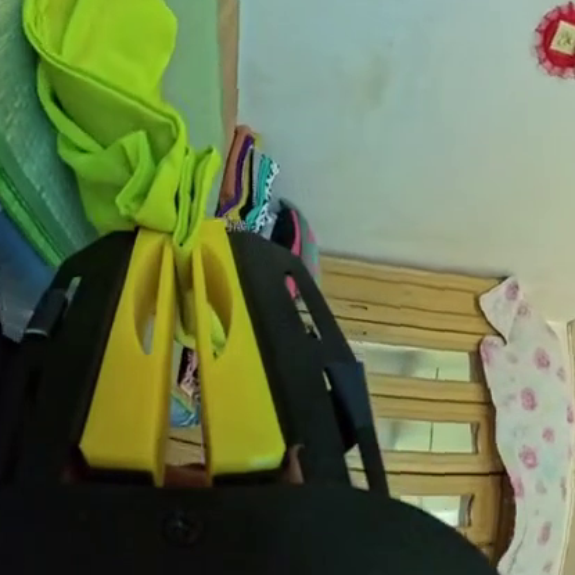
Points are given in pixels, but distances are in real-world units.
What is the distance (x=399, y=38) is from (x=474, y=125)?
1.825ft

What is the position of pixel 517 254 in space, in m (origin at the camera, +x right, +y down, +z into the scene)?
(1.533, -0.172, 2.414)

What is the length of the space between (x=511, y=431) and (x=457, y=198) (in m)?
1.443

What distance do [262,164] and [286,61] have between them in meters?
0.460

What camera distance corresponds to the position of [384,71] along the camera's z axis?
4.594ft

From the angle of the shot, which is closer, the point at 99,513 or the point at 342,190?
the point at 99,513

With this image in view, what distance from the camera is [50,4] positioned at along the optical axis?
22.9cm

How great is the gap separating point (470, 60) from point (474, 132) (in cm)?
37.9

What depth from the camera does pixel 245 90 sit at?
1.530 meters

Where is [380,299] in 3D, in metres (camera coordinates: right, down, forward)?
(0.596, 0.083, 2.522)

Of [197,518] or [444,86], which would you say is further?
[444,86]

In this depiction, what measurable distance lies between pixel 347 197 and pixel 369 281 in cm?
66.7

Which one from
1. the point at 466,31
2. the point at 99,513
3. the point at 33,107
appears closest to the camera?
the point at 99,513

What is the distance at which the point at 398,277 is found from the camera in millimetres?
2592

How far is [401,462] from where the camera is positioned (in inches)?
86.65

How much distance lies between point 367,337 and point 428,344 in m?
0.405

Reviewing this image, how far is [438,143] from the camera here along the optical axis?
1.704 m

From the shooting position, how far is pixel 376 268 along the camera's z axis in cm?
261.4

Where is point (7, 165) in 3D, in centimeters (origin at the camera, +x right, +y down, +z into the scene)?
(-21.8, -9.4, 24.4)

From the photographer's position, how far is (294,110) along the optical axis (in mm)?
1613

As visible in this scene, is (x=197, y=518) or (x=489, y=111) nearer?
(x=197, y=518)

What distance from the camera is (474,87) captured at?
1414mm

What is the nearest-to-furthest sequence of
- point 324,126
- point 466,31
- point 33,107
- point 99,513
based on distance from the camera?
1. point 99,513
2. point 33,107
3. point 466,31
4. point 324,126
